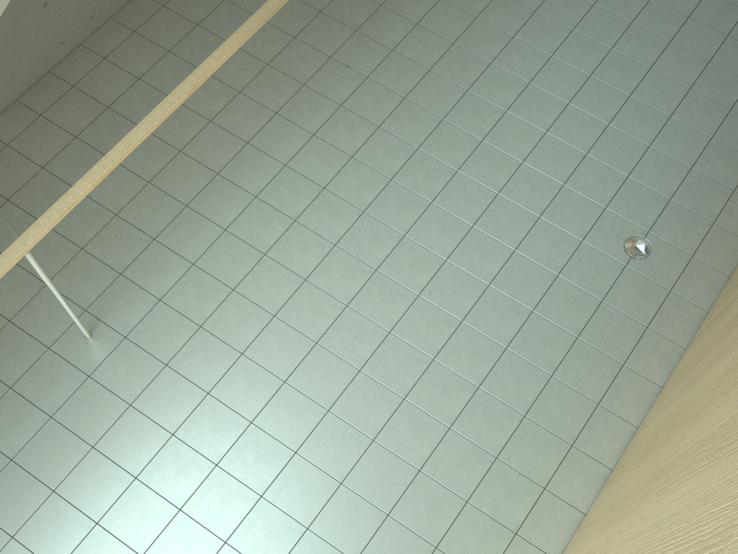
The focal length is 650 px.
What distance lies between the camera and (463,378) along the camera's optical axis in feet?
12.9

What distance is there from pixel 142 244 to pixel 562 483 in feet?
9.90

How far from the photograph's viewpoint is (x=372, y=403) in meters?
3.82

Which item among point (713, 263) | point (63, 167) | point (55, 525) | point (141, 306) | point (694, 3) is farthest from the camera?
point (694, 3)

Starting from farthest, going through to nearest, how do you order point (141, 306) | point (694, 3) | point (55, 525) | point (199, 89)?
point (694, 3) → point (199, 89) → point (141, 306) → point (55, 525)

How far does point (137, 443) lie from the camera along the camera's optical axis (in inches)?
143

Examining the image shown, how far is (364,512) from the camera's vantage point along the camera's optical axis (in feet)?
11.3

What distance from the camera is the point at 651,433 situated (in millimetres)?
3288

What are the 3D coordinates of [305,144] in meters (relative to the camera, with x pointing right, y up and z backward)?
(-0.44, 0.86, -4.92)

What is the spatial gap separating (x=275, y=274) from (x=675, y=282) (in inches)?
101

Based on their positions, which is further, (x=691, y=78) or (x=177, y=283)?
(x=691, y=78)

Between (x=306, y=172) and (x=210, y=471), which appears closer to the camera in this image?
(x=210, y=471)

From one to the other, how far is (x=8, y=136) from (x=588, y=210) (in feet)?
12.9

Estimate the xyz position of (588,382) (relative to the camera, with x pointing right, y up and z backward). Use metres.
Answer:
(1.33, -0.62, -3.93)

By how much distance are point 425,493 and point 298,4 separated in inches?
153

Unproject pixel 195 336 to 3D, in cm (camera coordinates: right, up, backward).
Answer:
(-106, -36, -404)

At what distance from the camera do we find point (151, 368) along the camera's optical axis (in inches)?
154

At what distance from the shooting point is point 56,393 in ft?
12.5

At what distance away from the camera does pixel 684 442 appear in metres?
2.50

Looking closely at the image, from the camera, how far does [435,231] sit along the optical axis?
454 cm

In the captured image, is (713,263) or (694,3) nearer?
(713,263)

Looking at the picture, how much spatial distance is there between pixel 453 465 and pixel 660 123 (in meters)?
3.00

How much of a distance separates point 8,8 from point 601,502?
4739mm
